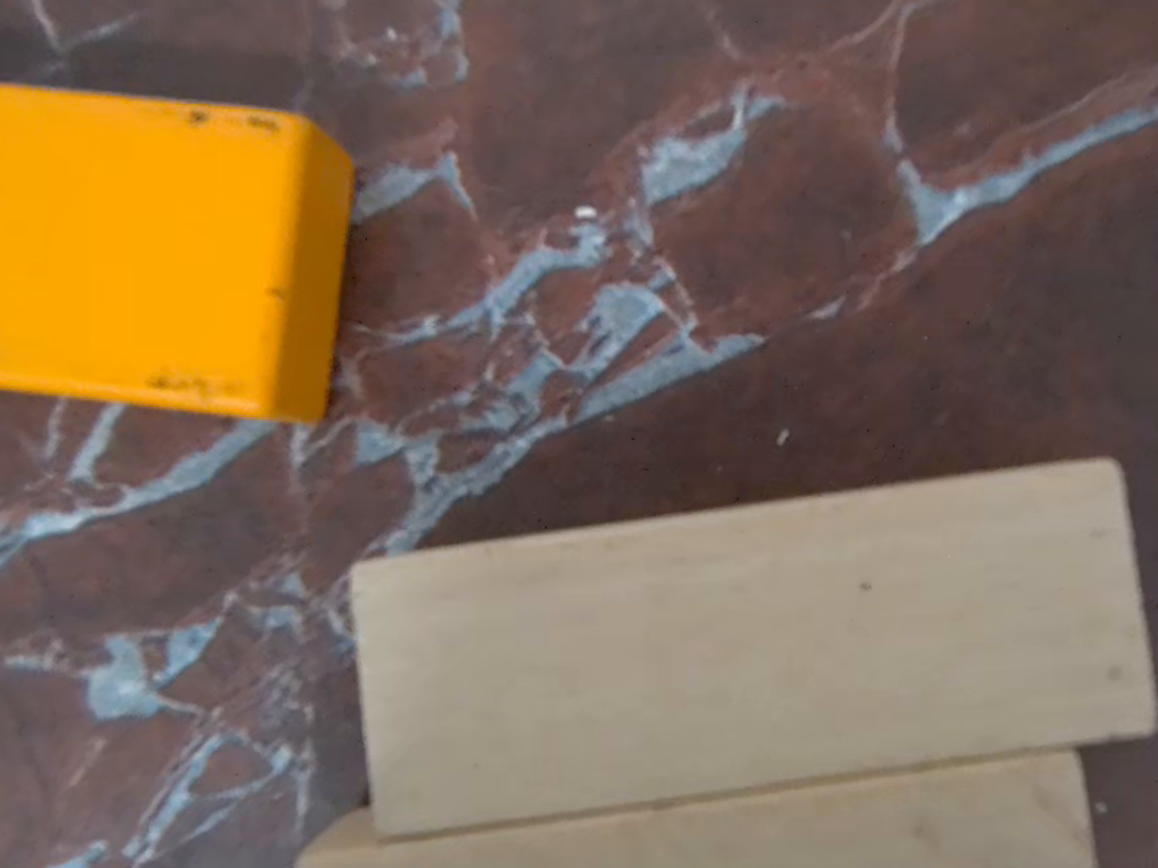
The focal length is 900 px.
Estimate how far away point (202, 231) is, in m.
0.09
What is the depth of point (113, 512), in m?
0.10
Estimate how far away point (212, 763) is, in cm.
10.0
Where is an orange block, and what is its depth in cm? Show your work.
Pixel: (15, 237)
Edges: (13, 388), (46, 90)
Size in pixels = √((46 - 13)² + (388 - 90)²) = 300 px
True size ≈ 2.8 cm
Distance = focal length · true size / size in pixels = 900 · 2.8 / 300 = 8.4 cm
